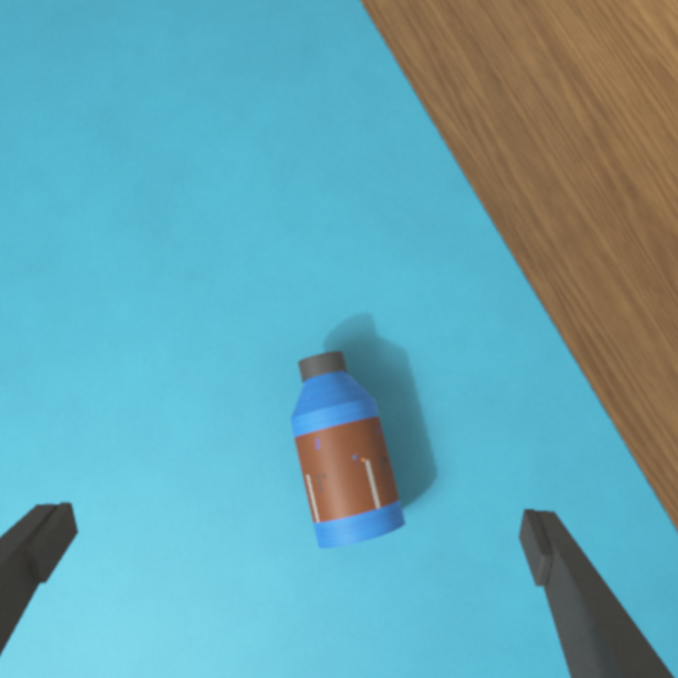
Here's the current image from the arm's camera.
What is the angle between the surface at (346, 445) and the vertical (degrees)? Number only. 79
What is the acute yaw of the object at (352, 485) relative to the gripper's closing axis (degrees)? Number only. 75
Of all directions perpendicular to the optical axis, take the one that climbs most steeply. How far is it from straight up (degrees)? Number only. 79
